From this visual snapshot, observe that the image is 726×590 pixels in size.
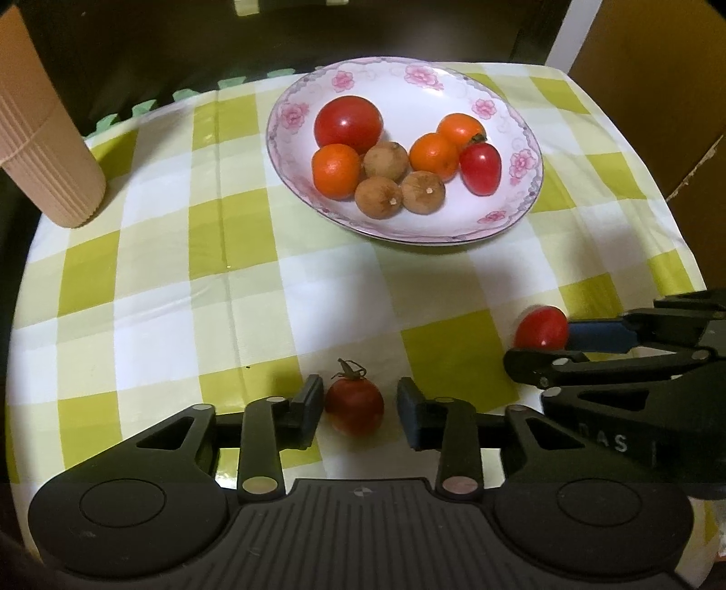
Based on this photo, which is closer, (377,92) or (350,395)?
(350,395)

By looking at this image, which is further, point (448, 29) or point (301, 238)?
point (448, 29)

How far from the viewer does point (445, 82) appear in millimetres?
224

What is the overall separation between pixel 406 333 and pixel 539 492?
0.424 ft

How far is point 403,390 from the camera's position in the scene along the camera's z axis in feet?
0.42

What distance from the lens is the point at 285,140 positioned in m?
0.19

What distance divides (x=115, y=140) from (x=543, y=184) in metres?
0.37

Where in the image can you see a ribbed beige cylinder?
(43, 150)

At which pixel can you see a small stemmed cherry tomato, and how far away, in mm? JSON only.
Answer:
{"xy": [354, 405], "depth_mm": 139}

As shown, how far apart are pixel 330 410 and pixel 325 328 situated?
0.05 m

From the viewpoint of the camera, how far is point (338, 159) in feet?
0.56

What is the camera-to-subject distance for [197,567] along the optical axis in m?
0.04

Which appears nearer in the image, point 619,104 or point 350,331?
point 350,331

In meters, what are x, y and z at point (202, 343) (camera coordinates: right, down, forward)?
(-0.086, 0.020, 0.169)

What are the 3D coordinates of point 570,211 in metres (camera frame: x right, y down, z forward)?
(0.160, -0.072, 0.216)

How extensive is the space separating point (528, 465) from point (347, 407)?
8.9 cm

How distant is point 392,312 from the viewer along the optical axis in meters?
0.18

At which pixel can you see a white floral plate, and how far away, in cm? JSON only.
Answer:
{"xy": [519, 211], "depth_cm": 17.3}

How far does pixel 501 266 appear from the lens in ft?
0.65

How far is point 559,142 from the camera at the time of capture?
0.789 ft
